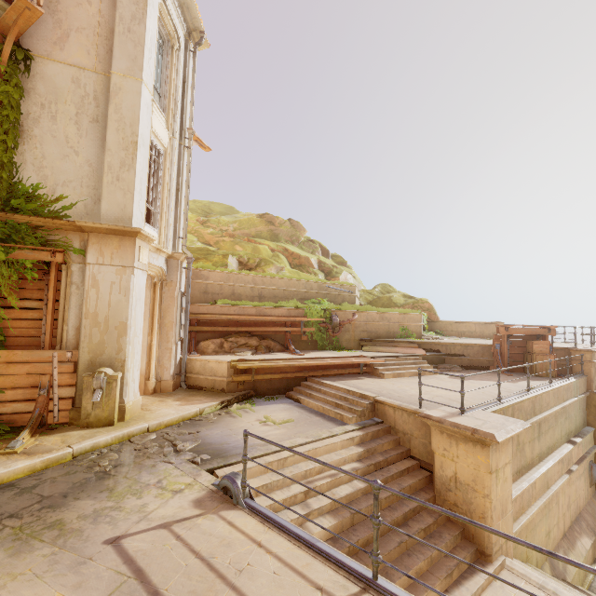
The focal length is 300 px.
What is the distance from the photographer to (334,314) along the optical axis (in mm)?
14516

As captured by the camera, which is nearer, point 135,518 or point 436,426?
point 135,518

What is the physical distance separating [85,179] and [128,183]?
940 mm

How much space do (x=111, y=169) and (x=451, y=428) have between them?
9600mm

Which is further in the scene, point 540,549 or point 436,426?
point 436,426

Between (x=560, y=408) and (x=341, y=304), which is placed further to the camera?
(x=341, y=304)

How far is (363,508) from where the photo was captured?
18.2ft

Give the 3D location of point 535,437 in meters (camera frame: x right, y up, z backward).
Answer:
(7.16, -4.19, -8.97)

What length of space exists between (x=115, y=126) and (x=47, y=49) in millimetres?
2192

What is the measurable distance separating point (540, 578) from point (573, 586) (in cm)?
504

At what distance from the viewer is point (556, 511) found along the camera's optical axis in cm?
923

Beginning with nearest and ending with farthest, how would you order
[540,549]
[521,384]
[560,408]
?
1. [540,549]
2. [560,408]
3. [521,384]

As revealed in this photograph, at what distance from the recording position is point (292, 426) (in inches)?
296

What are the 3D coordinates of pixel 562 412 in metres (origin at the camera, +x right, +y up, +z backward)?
(9.39, -4.06, -10.59)

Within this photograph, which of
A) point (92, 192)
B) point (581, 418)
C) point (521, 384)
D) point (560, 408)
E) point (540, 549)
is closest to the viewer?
point (540, 549)

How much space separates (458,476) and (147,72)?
1210 centimetres

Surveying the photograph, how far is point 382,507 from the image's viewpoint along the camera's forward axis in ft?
19.2

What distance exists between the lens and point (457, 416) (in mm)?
6422

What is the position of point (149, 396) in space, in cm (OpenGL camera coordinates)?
(-452, -299, -907)

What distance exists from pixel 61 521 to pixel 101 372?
3.24 meters

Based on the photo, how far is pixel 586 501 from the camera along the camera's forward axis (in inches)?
446

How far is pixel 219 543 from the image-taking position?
353 cm

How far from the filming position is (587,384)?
12.8m
